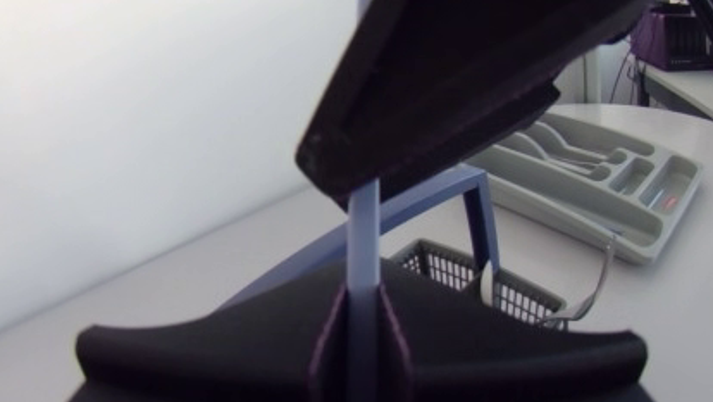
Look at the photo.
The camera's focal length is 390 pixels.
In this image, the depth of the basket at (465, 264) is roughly 308 millimetres.
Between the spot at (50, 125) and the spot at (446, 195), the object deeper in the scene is the spot at (50, 125).
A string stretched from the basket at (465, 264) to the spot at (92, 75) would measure 611 millimetres.
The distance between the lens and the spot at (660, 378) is 249 millimetres.
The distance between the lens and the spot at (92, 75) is 506 millimetres.
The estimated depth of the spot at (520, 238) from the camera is 486 millimetres.
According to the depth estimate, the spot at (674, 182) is 477 millimetres from the camera.
